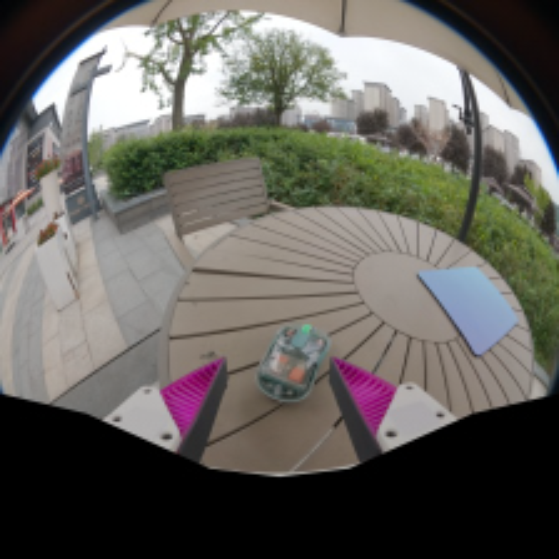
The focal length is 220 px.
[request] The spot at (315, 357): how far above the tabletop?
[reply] Its height is 16 mm.
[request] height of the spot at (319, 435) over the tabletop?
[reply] Its height is 0 mm.
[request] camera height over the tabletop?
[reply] It's 208 mm up.
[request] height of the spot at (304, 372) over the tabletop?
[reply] Its height is 20 mm.
